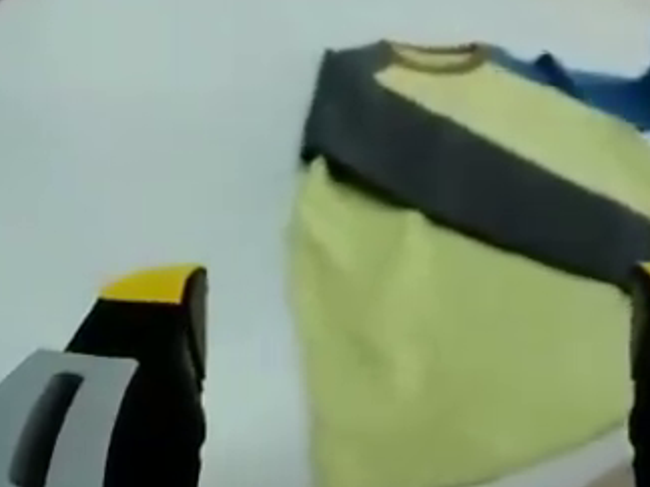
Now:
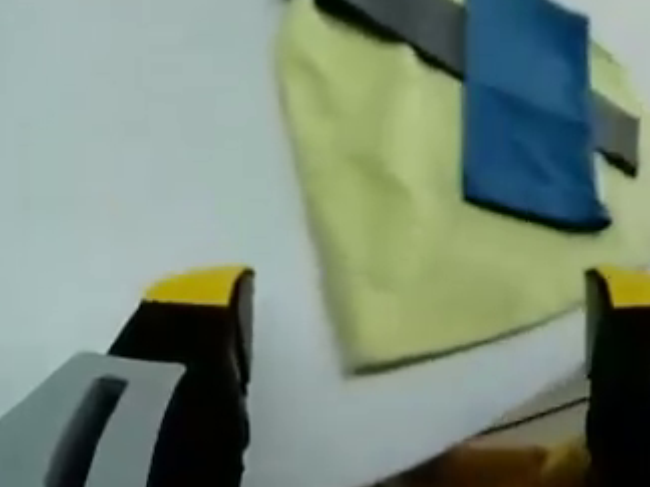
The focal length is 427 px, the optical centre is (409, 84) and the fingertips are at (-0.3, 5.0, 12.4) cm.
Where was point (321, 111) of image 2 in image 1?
[323, 293]
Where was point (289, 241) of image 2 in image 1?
[285, 401]
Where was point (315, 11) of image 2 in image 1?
[329, 184]
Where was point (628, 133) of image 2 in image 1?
out of view
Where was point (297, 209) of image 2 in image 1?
[295, 378]
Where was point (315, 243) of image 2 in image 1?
[307, 404]
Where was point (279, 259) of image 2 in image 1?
[275, 410]
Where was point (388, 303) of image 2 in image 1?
[360, 454]
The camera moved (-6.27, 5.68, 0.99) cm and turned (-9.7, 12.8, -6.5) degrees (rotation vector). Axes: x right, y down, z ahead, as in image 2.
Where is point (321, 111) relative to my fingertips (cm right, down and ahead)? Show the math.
Same point in image 1: (323, 293)
Lens distortion: too large to triangulate
Estimated depth: about 20.2 cm
Right of the camera = (x - centre x) * depth / focal length = (321 - 409) * 20.2 / 427 = -4.2 cm
Down from the camera = (y - centre y) * depth / focal length = (111 - 84) * 20.2 / 427 = 1.3 cm
From the fingertips = (right, down, depth) - fingertips = (-4.2, 1.3, 20.2) - (-0.3, 5.0, 12.4) = (-3.9, -3.7, 7.8) cm
Would closing now pinch that exact spot? no
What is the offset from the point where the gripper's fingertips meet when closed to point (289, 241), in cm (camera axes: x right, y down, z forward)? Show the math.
Same point in image 1: (285, 401)
Lens distortion: too large to triangulate
Estimated depth: about 14.5 cm
Right of the camera: about -4.4 cm
Down from the camera: about 5.7 cm
From the fingertips = (right, down, depth) - fingertips = (-4.4, 5.7, 14.5) - (-0.3, 5.0, 12.4) = (-4.1, 0.7, 2.1) cm
Would closing now pinch that exact spot? no
